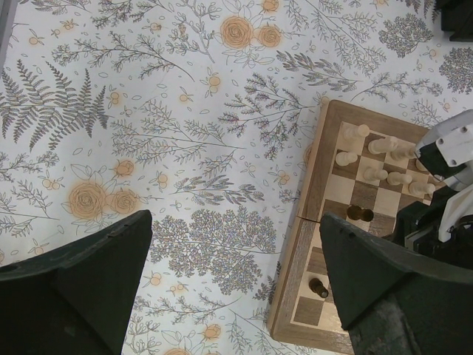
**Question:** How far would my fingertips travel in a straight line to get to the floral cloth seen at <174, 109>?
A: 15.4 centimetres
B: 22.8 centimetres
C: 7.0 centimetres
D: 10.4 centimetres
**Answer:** B: 22.8 centimetres

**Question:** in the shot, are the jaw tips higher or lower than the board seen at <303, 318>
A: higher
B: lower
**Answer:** A: higher

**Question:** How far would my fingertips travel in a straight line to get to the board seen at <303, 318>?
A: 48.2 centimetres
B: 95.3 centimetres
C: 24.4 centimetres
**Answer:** C: 24.4 centimetres

